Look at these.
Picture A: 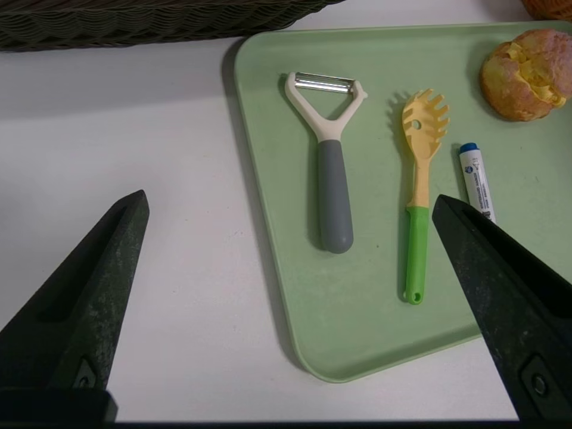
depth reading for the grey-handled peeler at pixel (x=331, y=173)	290 mm
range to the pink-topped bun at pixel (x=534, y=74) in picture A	337 mm
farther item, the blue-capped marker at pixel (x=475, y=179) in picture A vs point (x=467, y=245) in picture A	The blue-capped marker at pixel (x=475, y=179) in picture A
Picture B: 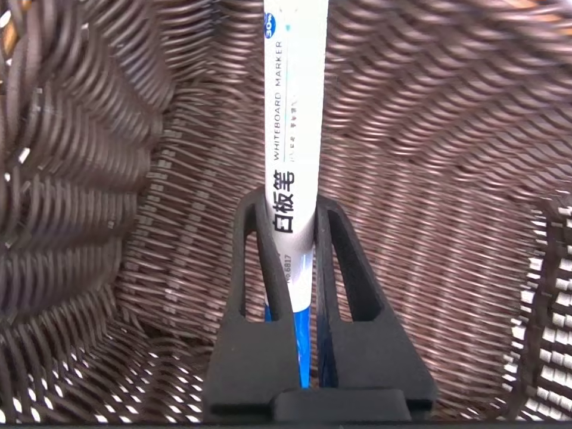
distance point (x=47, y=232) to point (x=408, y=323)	187 mm
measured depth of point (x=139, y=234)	177 mm
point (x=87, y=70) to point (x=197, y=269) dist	103 mm
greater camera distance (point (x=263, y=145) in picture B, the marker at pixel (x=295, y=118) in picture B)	Point (x=263, y=145) in picture B
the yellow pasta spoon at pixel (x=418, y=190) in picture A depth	315 mm
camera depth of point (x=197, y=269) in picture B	186 mm
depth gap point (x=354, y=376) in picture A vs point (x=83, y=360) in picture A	204 mm
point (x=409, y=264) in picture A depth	306 mm
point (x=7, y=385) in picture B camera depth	105 mm
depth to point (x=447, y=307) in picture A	319 mm
